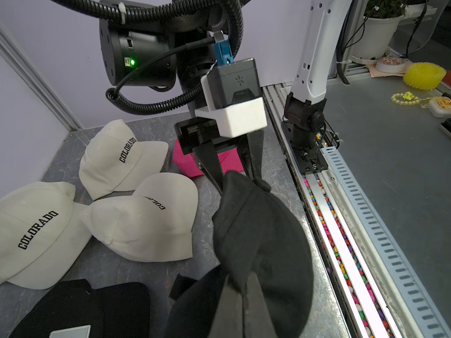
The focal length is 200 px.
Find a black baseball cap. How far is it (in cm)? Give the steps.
Pixel: (80, 318)
Edges: (26, 315), (149, 315)
Size in the image = 149 − 26 = 123 px
True size ≈ 18.7 cm
Distance = focal length × true size ÷ size in the image = 200 × 18.7 ÷ 123 = 30.4 cm
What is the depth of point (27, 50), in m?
0.577
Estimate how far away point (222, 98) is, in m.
0.140
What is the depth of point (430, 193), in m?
0.440
